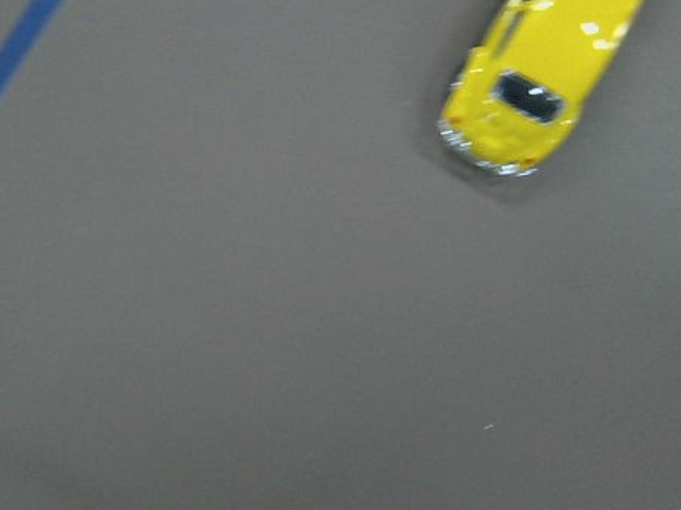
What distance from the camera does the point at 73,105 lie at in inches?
10.69

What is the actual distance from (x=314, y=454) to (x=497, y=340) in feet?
0.290

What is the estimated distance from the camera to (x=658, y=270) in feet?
0.995

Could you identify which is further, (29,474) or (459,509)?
(459,509)

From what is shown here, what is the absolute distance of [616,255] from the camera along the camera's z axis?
0.987ft

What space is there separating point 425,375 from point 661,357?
0.100 metres

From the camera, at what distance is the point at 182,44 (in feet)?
0.906

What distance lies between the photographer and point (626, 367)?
30.3 centimetres

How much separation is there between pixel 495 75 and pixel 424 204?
5.6cm

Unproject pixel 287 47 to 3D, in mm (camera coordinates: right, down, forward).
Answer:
(-21, -82, 281)

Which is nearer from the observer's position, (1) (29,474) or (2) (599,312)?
(1) (29,474)

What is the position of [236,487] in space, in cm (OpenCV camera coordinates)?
(-4.2, 9.5, 28.4)

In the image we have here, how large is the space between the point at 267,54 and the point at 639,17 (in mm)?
151

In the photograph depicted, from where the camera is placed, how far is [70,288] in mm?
273

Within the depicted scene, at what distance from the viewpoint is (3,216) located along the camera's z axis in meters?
0.269

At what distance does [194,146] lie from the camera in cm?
27.8

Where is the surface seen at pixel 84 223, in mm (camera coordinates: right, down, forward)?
(-101, -13, 273)

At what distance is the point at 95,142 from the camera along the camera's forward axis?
27.3 centimetres

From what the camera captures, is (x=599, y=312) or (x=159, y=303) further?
(x=599, y=312)

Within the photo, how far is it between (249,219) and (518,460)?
150mm

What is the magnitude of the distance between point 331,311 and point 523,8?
135 millimetres
